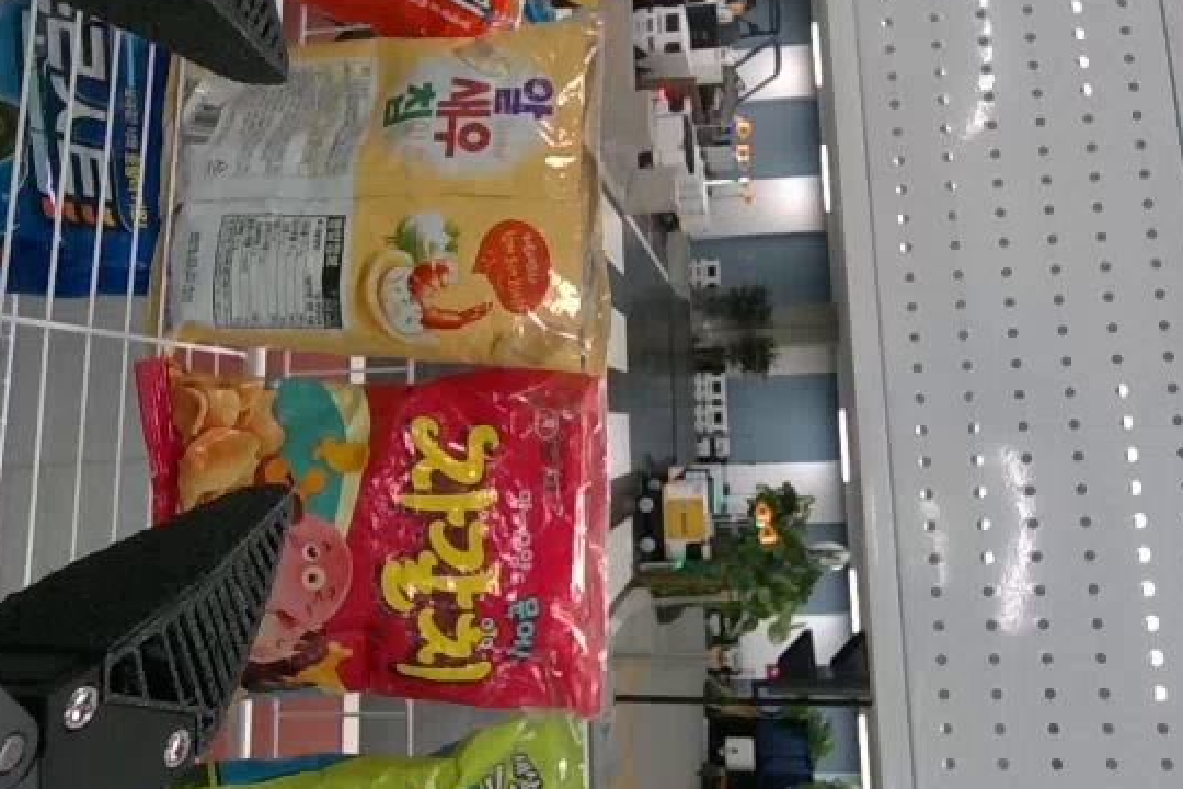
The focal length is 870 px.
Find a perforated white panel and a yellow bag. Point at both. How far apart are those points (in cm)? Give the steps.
Perforated white panel: at (1035, 288), depth ≈ 44.6 cm
Yellow bag: at (384, 198), depth ≈ 42.1 cm
Offset in the image plane ≈ 33.3 cm
Depth offset = 44.6 − 42.1 = 2.5 cm
Distance = √(offset in the image plane² + depth offset²) = √(33.3² + 2.5²) = 33.4 cm
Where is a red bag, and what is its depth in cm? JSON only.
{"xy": [408, 538], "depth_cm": 40.3}
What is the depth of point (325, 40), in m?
0.494
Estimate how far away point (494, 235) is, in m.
0.419
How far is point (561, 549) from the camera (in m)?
0.423
